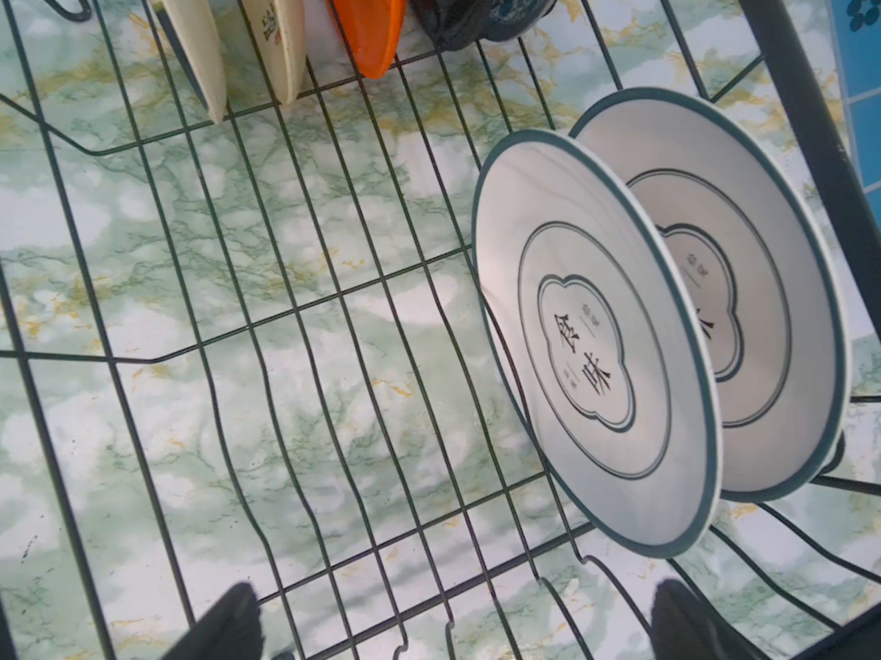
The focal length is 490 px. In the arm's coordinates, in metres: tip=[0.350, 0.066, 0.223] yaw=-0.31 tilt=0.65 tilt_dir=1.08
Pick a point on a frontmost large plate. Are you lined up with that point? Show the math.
Frontmost large plate: at (604, 370)
Where the gripper would land if lowered straight down: (399, 481)
Error right in the image ≈ 0.077 m
Error up in the image ≈ 0.053 m
Image right, in the arm's axes = (cos(yaw), sin(yaw)) = (cos(-0.31), sin(-0.31)) = (0.952, -0.305)
Image up, in the arm's axes = (-sin(yaw), cos(yaw)) = (0.305, 0.952)
Move = error right · image right + error up · image up = 0.077 · (0.952, -0.305) + 0.053 · (0.305, 0.952) = (0.089, 0.027) m
Target = tip + move = (0.350, 0.066) + (0.089, 0.027) = (0.439, 0.093) m
Length of the move = √(0.089² + 0.027²) = 0.093 m
Lined up (within 0.02 m)? 0.093 ≥ 0.02, so no
